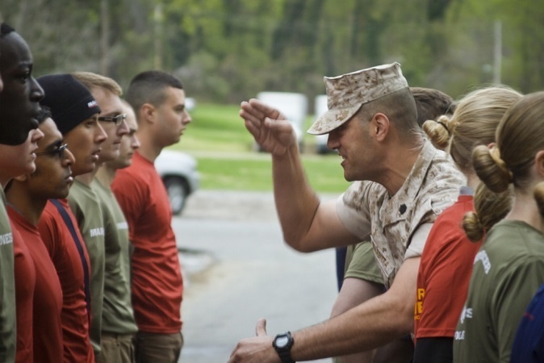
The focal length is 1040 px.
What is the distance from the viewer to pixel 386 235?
4.59m

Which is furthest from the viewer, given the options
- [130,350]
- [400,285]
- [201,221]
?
[201,221]

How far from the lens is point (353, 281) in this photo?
17.4 feet

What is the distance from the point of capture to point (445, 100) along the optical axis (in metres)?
5.25

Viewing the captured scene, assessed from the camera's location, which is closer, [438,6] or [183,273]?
[183,273]

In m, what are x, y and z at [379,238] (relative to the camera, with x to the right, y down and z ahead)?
(0.48, 0.25, 4.63)

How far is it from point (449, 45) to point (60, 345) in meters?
71.0

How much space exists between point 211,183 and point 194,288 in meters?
20.8

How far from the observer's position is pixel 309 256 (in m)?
19.0

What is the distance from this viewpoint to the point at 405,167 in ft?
14.8

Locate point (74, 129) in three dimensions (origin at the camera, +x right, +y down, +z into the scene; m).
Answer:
(-1.03, -0.27, 5.43)

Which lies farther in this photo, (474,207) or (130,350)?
(130,350)

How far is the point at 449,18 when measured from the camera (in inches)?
2923

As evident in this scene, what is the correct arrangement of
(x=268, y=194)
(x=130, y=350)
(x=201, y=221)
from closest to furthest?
(x=130, y=350) → (x=201, y=221) → (x=268, y=194)

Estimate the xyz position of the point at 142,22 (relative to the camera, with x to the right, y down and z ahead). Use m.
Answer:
(-8.40, -10.34, 67.69)

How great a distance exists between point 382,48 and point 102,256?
72643 mm

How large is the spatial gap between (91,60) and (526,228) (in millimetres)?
26622

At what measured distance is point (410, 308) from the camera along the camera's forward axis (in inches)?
164

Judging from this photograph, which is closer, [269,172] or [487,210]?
[487,210]

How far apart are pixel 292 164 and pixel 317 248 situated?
1.52ft

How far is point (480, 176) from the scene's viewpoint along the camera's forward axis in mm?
3227

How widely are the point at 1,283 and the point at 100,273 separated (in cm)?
181

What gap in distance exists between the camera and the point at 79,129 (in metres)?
5.44
